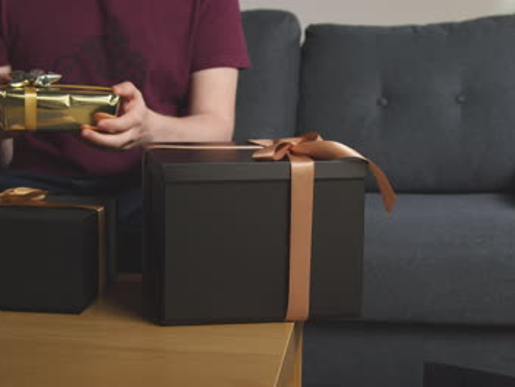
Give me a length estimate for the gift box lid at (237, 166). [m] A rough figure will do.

0.3 meters, roughly.

